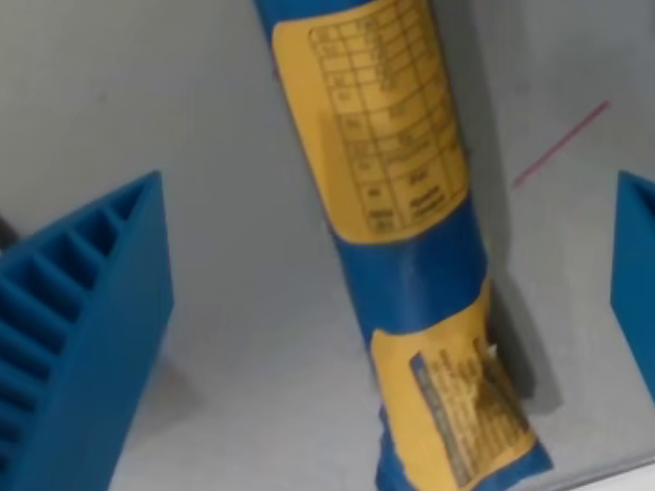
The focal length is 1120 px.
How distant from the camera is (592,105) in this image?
9.84 inches

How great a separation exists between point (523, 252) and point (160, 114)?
91 mm

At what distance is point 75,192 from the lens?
0.266 meters

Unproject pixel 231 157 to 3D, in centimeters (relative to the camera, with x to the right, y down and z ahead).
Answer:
(-2.2, -2.0, 26.0)

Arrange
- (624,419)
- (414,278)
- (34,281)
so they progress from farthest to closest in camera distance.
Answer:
(624,419) → (414,278) → (34,281)

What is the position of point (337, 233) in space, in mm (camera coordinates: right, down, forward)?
(2, -3, 239)

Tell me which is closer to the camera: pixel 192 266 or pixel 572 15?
pixel 572 15

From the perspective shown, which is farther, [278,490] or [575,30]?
[278,490]

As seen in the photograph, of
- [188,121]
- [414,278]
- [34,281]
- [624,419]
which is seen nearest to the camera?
[34,281]

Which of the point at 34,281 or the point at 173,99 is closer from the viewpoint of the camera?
the point at 34,281

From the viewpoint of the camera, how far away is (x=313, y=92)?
0.731ft

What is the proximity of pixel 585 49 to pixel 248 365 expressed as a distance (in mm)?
113

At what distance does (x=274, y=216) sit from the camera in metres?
0.266

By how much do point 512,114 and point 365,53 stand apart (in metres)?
0.052

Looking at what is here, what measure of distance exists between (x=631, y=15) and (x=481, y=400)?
0.300 feet

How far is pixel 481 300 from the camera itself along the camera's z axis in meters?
0.243

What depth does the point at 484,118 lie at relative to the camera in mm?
253

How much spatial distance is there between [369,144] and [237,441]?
0.105m

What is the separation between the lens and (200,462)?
0.297m

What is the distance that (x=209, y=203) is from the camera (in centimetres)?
26.6

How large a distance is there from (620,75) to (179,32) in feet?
0.323

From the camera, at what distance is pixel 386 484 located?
10.57 inches

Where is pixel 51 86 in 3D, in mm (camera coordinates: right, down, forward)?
(-62, -36, 256)
